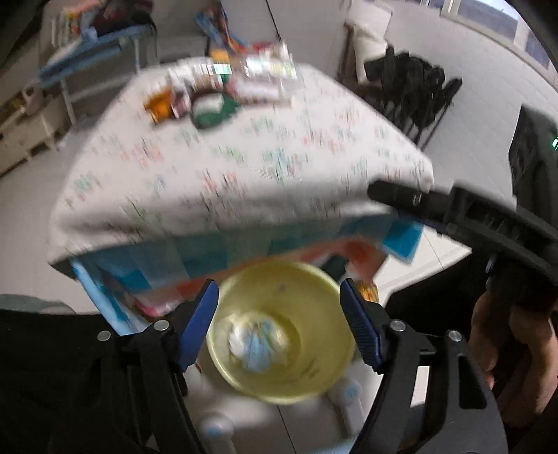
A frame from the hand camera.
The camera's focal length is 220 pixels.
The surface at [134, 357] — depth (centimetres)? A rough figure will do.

About 6 cm from the camera.

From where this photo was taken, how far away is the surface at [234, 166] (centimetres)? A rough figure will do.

18 cm from the camera.

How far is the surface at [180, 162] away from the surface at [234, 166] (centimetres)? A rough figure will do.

~5 cm

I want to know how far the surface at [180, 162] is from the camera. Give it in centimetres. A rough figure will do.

It's roughly 18 cm from the lens.

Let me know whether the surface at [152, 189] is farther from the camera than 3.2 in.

Yes.

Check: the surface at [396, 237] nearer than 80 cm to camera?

Yes.

